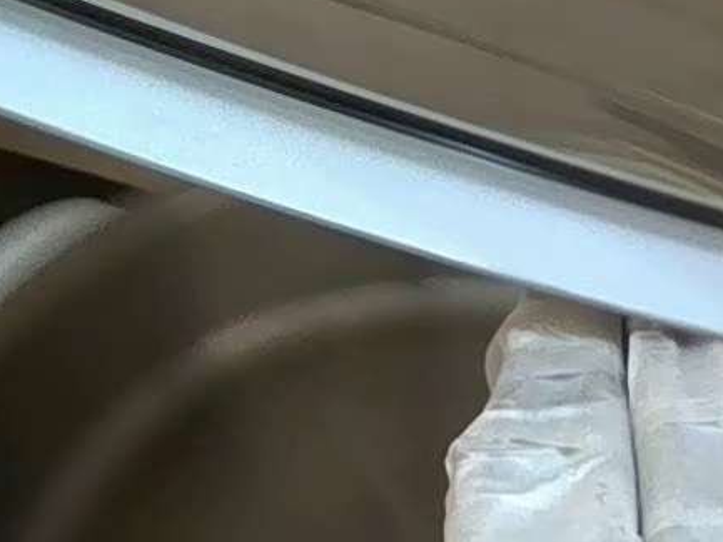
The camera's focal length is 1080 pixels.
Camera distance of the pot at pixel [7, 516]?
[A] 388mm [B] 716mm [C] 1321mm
A
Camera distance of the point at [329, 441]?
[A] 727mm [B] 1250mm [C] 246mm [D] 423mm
D
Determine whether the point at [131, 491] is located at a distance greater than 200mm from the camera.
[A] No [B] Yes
B
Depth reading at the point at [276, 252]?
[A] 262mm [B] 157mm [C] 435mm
C
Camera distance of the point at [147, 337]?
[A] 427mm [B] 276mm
A
